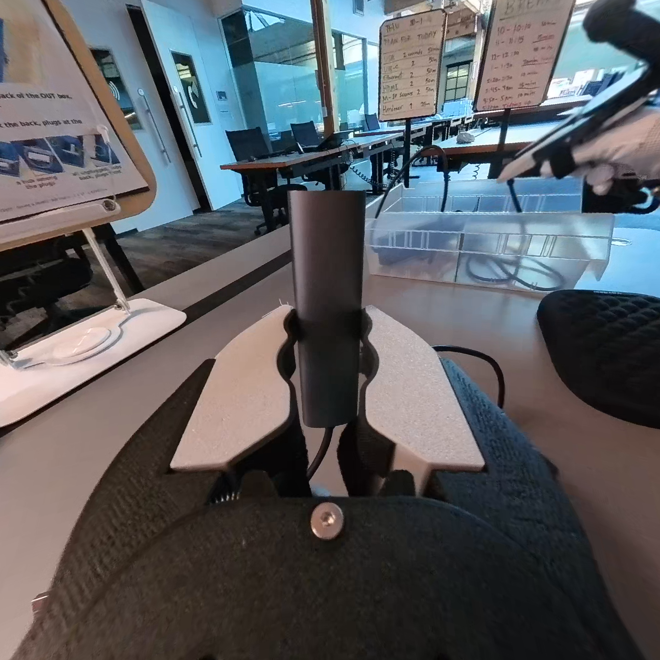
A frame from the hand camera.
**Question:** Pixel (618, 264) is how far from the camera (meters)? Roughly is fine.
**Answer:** 0.39 meters

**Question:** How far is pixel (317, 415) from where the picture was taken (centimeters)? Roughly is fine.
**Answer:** 14 centimeters

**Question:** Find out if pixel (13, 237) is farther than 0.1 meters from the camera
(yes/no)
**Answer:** yes

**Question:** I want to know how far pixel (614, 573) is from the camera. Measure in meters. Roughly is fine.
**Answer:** 0.14 meters

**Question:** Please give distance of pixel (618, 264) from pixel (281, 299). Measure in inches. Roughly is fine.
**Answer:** 19 inches

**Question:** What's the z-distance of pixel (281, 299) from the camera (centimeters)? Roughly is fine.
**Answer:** 42 centimeters

